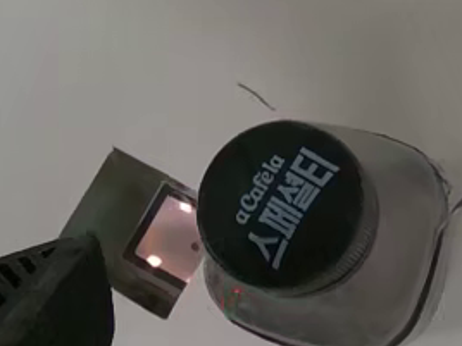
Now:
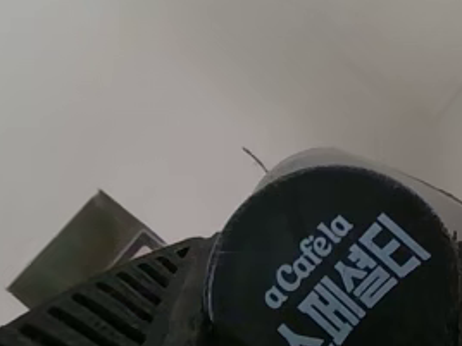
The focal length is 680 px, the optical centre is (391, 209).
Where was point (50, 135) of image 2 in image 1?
[61, 106]
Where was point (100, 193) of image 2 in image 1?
[115, 150]
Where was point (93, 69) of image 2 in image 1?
[87, 38]
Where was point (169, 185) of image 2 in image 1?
[177, 131]
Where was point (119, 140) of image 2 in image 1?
[123, 99]
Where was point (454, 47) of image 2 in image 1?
out of view
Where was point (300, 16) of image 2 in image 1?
out of view
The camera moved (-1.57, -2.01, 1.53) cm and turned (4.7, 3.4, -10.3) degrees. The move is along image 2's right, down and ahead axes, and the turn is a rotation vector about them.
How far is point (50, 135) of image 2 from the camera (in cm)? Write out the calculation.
Match in image 1: (61, 106)
Lens distortion: small
Without the rotation = (61, 106) rotated by (-4.7, -3.4, 10.3) degrees = (34, 98)
Disparity in y = 98 − 135 = -37 px
Pixels from centre = 98 − 209 = -111 px
Depth = (focal length × move down − pixels from centre × move ahead) / disparity = (680 × (-2.01) − (-111) × 1.53) / (-37) = (-1366.8 − (-169.83)) / (-37) = -1196.97 / (-37) = 32.4 cm
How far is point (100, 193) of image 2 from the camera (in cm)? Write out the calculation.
Match in image 1: (115, 150)
Lens distortion: small
Without the rotation = (115, 150) rotated by (-4.7, -3.4, 10.3) degrees = (79, 152)
Disparity in y = 152 − 193 = -41 px
Pixels from centre = 152 − 209 = -57 px
Depth = (focal length × move down − pixels from centre × move ahead) / disparity = (680 × (-2.01) − (-57) × 1.53) / (-41) = (-1366.8 − (-87.21)) / (-41) = -1279.59 / (-41) = 31.2 cm
